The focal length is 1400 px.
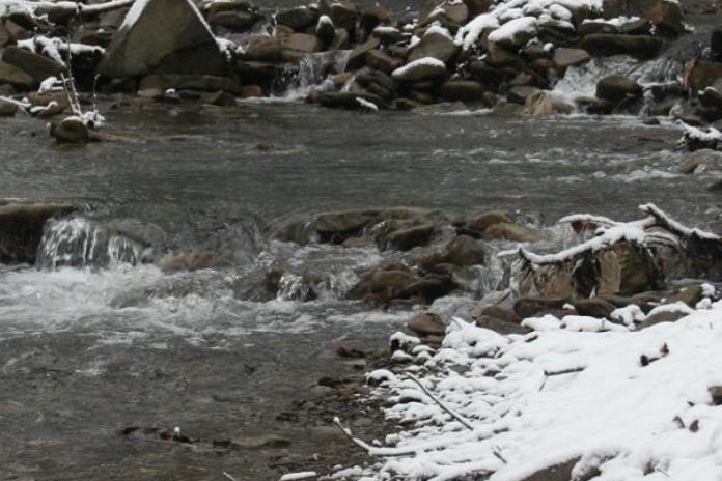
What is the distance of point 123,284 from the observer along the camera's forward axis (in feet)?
26.1

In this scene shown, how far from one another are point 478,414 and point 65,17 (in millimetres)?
10530

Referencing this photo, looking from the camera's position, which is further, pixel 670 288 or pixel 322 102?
pixel 322 102

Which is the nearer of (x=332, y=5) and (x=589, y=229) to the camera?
(x=589, y=229)

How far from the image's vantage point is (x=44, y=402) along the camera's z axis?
6084mm

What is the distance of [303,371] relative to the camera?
6.46 meters

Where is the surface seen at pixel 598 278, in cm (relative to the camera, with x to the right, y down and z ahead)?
(122, 19, 731)

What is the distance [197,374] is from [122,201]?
293 cm

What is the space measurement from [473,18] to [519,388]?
945cm

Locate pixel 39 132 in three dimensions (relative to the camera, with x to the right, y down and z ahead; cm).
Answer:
(-275, -93, 1190)

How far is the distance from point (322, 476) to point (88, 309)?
2.72m

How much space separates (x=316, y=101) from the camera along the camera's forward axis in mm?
13527

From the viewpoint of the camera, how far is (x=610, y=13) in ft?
47.1

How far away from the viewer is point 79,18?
1506 centimetres

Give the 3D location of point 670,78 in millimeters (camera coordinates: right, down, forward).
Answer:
(2887, -1519, 13174)

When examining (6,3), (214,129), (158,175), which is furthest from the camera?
(6,3)

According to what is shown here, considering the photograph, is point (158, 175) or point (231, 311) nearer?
point (231, 311)

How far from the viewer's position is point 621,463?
447 centimetres

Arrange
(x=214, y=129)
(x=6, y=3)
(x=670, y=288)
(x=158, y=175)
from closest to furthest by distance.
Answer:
1. (x=670, y=288)
2. (x=158, y=175)
3. (x=214, y=129)
4. (x=6, y=3)

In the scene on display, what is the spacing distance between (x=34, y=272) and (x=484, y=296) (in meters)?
2.70

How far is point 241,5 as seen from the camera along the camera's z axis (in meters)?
15.6

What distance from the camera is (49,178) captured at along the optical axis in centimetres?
998

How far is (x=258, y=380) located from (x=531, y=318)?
132 centimetres
